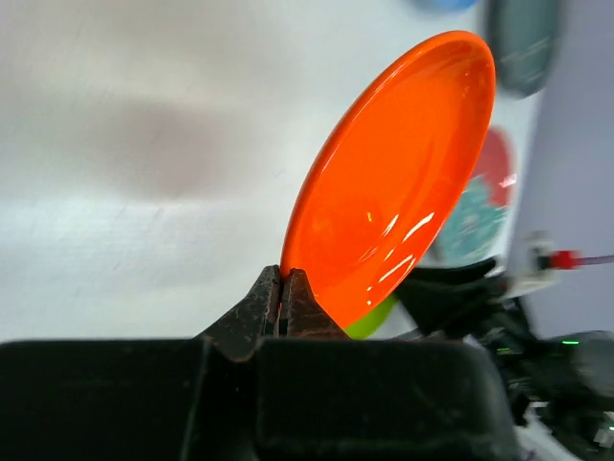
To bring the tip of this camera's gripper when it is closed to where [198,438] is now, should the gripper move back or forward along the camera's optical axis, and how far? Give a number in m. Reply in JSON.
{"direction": "back", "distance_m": 0.106}

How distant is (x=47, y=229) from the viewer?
249mm

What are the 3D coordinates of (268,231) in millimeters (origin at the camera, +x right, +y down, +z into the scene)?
(-31, -2, 365)

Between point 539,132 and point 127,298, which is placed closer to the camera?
point 127,298

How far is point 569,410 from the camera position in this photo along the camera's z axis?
0.38 meters

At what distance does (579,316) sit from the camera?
68.4 cm

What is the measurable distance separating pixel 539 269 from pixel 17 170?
1.469 ft

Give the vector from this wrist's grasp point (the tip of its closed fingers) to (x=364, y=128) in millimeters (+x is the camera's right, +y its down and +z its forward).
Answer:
(33, -62, 10)

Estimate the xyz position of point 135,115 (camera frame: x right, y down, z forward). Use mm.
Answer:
(-118, -85, 268)

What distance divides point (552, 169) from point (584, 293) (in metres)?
0.23

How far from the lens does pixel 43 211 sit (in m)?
0.25

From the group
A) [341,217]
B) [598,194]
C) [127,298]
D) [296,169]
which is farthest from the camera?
[598,194]

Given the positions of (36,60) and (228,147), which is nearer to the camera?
(36,60)

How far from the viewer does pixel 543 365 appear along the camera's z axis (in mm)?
363

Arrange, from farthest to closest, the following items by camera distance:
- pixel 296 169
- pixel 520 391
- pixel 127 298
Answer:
pixel 520 391 → pixel 296 169 → pixel 127 298

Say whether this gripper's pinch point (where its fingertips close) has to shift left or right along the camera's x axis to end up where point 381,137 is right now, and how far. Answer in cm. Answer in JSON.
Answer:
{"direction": "right", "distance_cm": 4.3}

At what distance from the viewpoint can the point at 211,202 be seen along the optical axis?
321 millimetres

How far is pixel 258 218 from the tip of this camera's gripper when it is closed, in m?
0.21

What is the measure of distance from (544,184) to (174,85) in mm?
701

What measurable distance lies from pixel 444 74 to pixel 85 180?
0.764 ft

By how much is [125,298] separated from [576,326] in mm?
772

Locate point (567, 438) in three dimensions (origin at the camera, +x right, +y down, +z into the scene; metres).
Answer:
(0.273, 0.208, 0.380)

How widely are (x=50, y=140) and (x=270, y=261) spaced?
0.21 metres

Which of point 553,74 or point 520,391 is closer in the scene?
point 520,391

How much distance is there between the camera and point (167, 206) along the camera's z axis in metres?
0.30

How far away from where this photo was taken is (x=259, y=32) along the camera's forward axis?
1.033 feet

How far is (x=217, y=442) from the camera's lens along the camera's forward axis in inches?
1.98
